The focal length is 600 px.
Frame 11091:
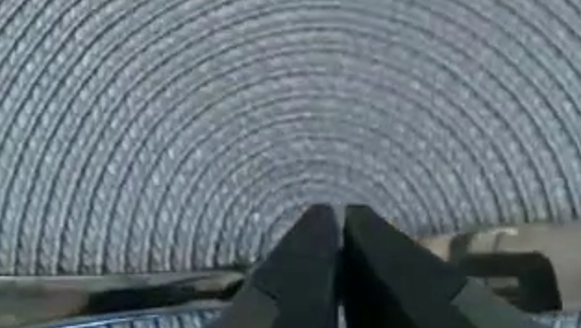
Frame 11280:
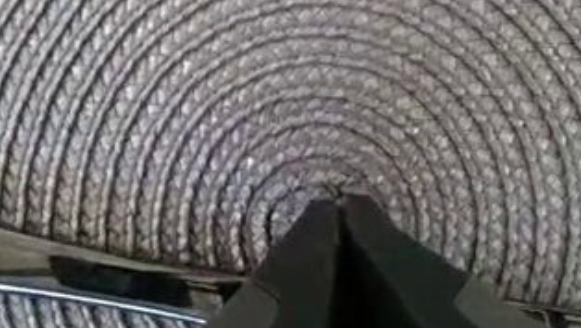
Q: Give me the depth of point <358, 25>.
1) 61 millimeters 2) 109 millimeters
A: 2) 109 millimeters
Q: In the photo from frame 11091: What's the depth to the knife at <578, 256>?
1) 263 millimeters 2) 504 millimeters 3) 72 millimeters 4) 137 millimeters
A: 4) 137 millimeters
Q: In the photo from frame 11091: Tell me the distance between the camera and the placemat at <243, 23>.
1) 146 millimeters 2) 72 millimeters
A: 1) 146 millimeters
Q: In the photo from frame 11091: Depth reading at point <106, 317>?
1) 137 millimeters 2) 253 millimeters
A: 1) 137 millimeters
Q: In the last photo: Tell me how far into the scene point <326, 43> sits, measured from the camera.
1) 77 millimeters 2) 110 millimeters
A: 2) 110 millimeters
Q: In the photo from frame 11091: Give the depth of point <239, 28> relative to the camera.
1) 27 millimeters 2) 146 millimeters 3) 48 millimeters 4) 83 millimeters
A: 2) 146 millimeters
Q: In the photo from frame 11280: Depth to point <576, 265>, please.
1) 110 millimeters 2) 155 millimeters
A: 1) 110 millimeters
